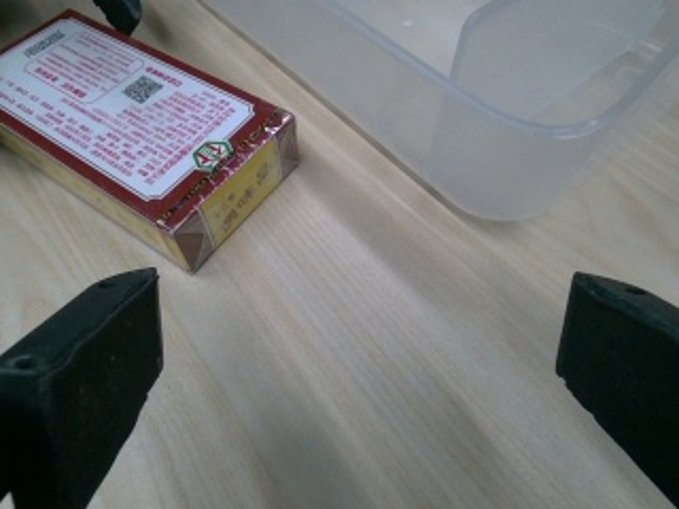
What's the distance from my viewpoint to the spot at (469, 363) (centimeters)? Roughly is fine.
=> The camera is 13 cm from the spot at (469, 363).
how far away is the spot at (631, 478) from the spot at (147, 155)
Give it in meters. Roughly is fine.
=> Close to 0.16 m.
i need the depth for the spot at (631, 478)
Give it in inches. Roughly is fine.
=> That's 5 in.
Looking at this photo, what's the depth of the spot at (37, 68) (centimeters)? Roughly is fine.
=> About 16 cm from the camera.
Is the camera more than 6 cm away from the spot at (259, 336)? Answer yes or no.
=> yes
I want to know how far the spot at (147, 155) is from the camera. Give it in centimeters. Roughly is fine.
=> Roughly 14 cm from the viewpoint.
